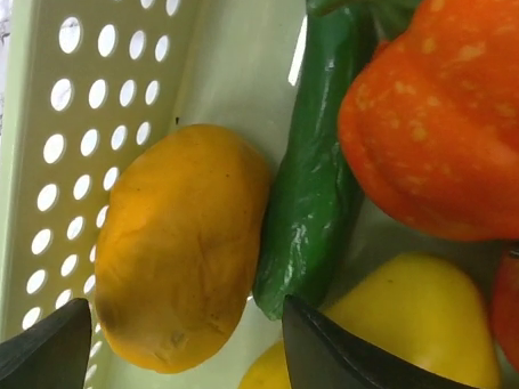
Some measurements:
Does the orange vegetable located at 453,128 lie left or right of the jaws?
right

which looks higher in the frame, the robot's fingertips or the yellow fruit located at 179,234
the yellow fruit located at 179,234

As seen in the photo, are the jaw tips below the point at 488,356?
no

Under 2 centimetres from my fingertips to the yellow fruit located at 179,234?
no

